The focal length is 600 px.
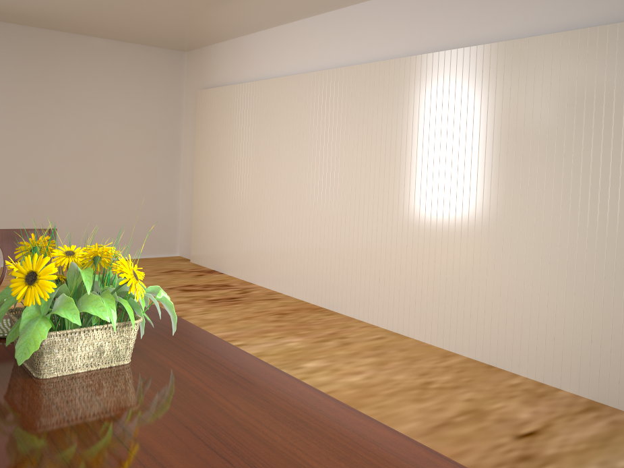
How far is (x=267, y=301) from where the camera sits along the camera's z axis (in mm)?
5088

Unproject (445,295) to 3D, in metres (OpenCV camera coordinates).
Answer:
(0.87, 0.39, 3.94)

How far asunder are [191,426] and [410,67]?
3.60 m

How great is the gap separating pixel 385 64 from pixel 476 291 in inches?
68.7

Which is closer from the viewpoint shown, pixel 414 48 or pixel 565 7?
pixel 565 7

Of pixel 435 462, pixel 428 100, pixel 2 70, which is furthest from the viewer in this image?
pixel 2 70

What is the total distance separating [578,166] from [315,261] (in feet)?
7.83

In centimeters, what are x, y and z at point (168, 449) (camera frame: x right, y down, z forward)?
(-19, 29, 83)

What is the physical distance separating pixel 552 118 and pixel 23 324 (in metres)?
3.00

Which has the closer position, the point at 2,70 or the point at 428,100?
the point at 428,100

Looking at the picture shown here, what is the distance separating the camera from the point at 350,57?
15.3ft

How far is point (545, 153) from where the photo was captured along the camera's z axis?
332cm

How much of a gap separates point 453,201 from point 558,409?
1.37m

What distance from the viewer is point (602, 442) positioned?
2.72 meters

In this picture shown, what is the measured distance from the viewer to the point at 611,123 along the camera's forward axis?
3023 mm

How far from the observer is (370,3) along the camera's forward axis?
4.47 m

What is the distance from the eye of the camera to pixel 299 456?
0.83 m

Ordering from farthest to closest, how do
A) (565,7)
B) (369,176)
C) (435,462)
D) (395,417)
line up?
1. (369,176)
2. (565,7)
3. (395,417)
4. (435,462)

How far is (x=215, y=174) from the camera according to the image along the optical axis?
20.8 ft

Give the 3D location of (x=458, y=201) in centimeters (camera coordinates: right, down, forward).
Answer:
(94, -21, 381)

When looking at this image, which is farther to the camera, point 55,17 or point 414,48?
point 55,17

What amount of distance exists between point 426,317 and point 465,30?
1922 millimetres

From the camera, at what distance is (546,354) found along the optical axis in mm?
3391
